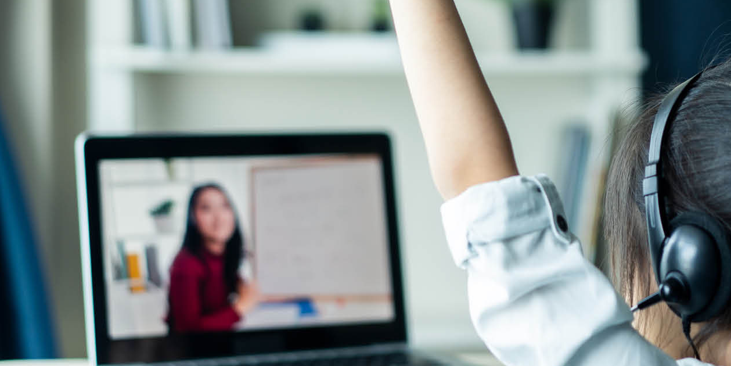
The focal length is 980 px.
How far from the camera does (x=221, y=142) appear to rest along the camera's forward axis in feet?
3.87

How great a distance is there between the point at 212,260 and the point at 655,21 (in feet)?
4.50

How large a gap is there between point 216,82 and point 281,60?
0.26m

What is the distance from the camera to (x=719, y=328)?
2.22 feet

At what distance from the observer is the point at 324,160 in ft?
4.01

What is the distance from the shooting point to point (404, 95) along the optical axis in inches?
85.1

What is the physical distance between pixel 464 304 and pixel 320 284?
3.50 ft

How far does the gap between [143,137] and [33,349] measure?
86cm

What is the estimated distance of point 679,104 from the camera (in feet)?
2.20

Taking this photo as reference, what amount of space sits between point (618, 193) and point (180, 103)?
1500mm

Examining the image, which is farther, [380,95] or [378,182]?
[380,95]

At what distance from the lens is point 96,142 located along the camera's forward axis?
1.14m

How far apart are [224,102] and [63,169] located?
1.17 ft

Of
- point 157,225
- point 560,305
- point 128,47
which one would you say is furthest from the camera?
point 128,47

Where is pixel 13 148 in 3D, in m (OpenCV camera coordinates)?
(-0.68, -0.07, 1.97)

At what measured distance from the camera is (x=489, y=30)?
2176 millimetres

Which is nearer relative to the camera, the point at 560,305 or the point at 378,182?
the point at 560,305

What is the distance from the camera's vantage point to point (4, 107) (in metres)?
1.97

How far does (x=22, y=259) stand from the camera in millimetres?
1851

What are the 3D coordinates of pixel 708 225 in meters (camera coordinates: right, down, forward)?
(0.22, 0.03, 0.63)

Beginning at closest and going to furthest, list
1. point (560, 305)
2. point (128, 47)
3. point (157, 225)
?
point (560, 305), point (157, 225), point (128, 47)

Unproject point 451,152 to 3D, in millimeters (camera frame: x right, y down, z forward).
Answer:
(55, -19, 622)
